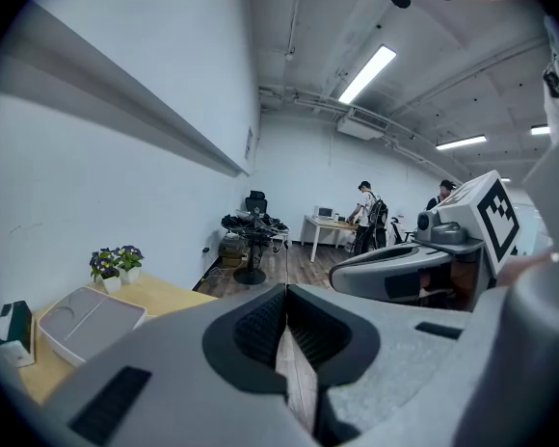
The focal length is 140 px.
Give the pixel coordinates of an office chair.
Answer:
(255,205)

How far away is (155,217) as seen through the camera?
0.717 metres

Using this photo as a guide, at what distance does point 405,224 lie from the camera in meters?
3.425

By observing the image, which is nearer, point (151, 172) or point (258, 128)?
point (151, 172)

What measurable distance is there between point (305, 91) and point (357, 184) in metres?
2.369

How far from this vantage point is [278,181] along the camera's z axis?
308.4cm

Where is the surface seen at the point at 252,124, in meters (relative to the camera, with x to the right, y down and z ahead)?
(-0.478, -1.673, 2.128)

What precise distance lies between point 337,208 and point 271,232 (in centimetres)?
237.2

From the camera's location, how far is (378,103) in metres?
2.030

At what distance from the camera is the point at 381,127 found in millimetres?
2271

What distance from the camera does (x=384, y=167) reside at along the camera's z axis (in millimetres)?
3157

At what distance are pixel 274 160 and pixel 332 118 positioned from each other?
1768mm

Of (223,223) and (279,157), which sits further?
(279,157)

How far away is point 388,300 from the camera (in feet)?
0.310

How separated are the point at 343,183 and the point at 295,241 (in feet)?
5.864

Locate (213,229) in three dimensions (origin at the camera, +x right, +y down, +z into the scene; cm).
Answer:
(-82.5, 8.5, 173.0)

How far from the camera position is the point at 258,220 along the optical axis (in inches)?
59.25
